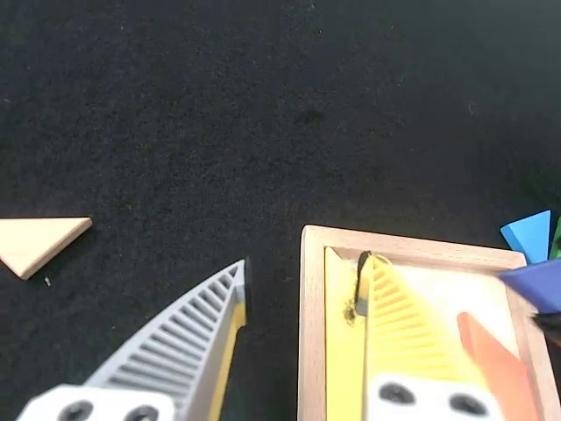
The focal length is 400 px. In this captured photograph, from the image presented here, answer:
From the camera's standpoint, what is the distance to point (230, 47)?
0.24m

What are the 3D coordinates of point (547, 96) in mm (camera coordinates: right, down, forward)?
(187, -73, 270)

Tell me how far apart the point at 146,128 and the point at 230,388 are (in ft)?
0.43

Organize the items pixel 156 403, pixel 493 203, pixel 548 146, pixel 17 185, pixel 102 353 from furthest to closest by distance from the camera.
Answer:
1. pixel 548 146
2. pixel 493 203
3. pixel 17 185
4. pixel 102 353
5. pixel 156 403

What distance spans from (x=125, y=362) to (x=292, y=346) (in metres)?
0.11

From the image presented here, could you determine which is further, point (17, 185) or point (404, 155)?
point (404, 155)

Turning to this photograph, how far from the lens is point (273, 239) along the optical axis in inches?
7.75

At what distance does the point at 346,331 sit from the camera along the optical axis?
178mm

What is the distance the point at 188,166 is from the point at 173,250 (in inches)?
1.78

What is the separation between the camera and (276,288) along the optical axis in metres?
0.19

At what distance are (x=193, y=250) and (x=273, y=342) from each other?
0.06 m

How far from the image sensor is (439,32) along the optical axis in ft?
0.91

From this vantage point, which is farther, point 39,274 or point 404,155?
point 404,155

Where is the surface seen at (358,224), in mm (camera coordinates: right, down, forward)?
(45, 10, 208)

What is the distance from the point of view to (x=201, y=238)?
7.50 inches

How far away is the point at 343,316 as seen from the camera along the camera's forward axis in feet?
0.59

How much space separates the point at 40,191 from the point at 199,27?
13.2 centimetres

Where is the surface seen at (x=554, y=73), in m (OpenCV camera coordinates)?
(0.200, -0.093, 0.281)

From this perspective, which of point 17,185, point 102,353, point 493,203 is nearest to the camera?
point 102,353

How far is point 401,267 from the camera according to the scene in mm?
202

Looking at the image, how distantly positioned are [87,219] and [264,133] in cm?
10.0

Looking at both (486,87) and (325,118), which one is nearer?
(325,118)

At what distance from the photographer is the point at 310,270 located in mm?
188
